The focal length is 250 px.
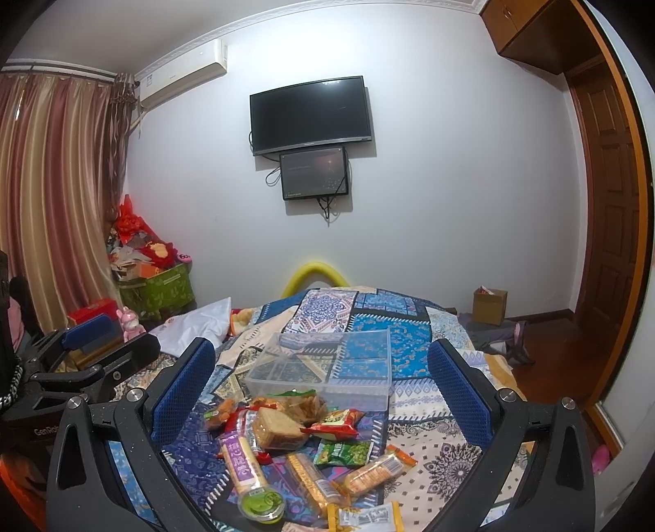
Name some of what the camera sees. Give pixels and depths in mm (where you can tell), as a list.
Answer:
- smaller dark screen [314,172]: 1387 mm
- brown wooden door [606,197]
- black wall-mounted television [311,115]: 1288 mm

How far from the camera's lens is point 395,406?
0.39 metres

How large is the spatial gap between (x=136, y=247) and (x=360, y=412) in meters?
1.95

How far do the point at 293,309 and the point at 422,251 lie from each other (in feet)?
3.37

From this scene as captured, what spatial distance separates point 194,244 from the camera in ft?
5.72

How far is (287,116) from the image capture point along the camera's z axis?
1311 mm

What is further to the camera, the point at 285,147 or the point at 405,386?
the point at 285,147

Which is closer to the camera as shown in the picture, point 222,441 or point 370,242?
point 222,441

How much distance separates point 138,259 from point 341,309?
139.7cm

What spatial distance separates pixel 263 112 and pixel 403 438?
167.5 centimetres

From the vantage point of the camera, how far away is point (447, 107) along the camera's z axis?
118.4cm

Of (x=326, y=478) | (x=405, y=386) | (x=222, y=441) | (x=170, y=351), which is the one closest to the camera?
(x=326, y=478)

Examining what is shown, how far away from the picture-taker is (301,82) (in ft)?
4.28

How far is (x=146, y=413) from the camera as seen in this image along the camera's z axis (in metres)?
0.06

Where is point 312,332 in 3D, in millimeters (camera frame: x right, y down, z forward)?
(-19, 159, 653)

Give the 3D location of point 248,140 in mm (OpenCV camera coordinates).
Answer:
(-473, -866, 1474)

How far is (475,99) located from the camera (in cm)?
111.8

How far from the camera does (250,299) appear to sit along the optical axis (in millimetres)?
1786
